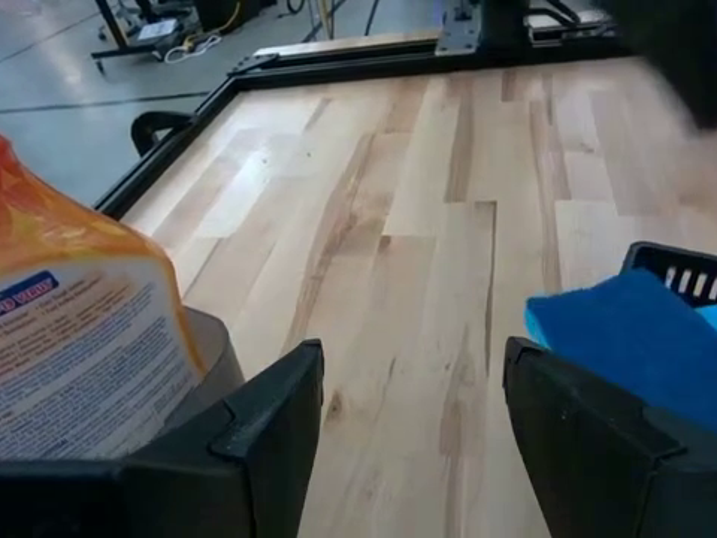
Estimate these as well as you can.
**Which one is farther, camera-wise: pixel (148, 248) or the orange spray bottle located at (26, 299)?**
Pixel (148, 248)

**Compare pixel (12, 311) with pixel (511, 153): which one is closer to the camera?**
Pixel (12, 311)

**How far is pixel (50, 102) away from the orange spray bottle located at (26, 299), in mm? A rough figure will do.**
Approx. 4422 millimetres

**distance camera the white label located at (17, 366)
Report lengths in mm. A rough figure will do.**
Approx. 164 millimetres

**Which is further off, pixel (359, 221) or pixel (363, 501)?**
Pixel (359, 221)

**Pixel (363, 489) — depth, in mm? A rough figure will do.**
Approx. 236 millimetres

**what depth is pixel (50, 102) at
Report lengths in mm. A rough figure will do.**
Approx. 3745 millimetres

